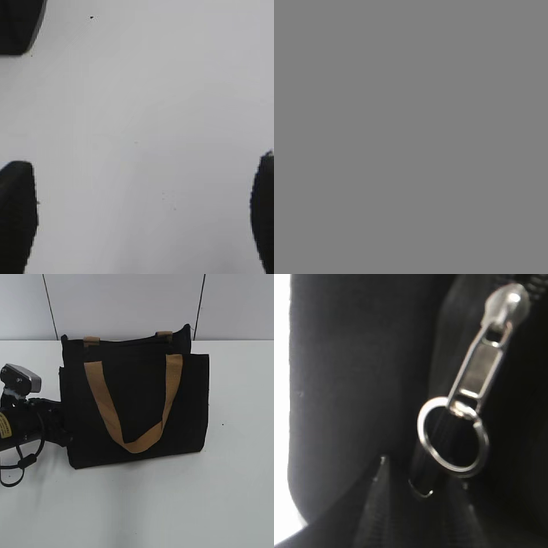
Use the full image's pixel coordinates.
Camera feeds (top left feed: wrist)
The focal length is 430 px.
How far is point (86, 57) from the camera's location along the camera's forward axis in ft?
1.403

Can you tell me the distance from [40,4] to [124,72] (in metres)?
0.118

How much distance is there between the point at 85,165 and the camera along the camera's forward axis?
1.224ft

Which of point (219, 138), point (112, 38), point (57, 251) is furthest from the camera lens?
point (112, 38)

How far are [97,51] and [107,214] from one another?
0.169m

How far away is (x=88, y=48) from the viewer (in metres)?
0.433

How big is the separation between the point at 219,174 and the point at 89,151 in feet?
0.376

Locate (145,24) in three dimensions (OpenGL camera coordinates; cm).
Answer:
(1.0, 11.9, -44.8)

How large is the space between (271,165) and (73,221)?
26.2 cm

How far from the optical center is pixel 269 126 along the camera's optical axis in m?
0.391

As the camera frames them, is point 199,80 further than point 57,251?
Yes

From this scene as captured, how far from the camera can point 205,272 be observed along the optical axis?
333 mm

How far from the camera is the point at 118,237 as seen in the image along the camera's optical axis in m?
0.345

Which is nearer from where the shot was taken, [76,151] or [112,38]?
[76,151]

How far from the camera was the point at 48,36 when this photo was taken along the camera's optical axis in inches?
17.30

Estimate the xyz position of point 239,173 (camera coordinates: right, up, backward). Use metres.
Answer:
(0.088, -0.031, -0.370)

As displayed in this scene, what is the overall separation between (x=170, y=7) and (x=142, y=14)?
0.033 metres

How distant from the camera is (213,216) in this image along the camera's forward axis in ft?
1.157

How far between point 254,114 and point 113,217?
0.161 m

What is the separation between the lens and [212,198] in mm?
359

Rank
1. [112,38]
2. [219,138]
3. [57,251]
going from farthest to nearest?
[112,38] > [219,138] > [57,251]

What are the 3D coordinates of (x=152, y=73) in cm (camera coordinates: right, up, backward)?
(1.6, 6.2, -41.9)
